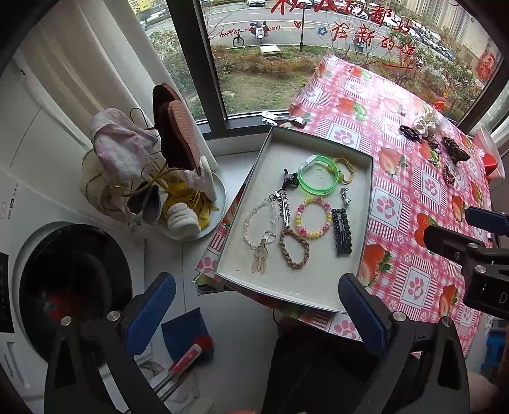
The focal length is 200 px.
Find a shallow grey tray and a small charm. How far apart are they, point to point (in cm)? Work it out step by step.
Shallow grey tray: pixel (311, 285), depth ~ 29.2 cm
Small charm: pixel (260, 255), depth ~ 30.8 cm
Offset across the image ~ 9.5 cm
Depth offset = 30.8 - 29.2 = 1.6 cm
Distance = sqrt(offset across the image**2 + depth offset**2) = sqrt(9.5**2 + 1.6**2) = 9.6 cm
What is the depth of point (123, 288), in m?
0.563
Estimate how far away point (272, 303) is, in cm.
28.4
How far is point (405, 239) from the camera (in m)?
0.304
